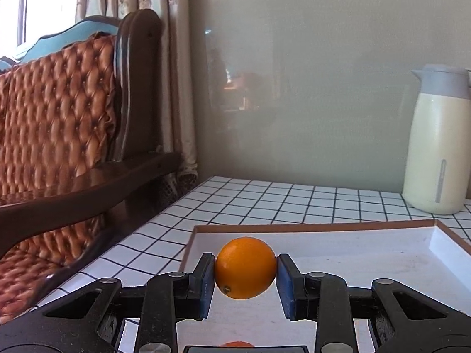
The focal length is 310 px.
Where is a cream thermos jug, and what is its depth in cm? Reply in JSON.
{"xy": [438, 163], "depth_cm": 46.5}
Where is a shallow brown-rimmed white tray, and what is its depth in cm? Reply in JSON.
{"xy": [423, 254], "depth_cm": 36.4}
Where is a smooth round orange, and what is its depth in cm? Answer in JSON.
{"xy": [245, 266], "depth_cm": 13.5}
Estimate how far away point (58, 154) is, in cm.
60.8
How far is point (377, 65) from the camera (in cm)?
58.0
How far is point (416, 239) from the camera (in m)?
0.373
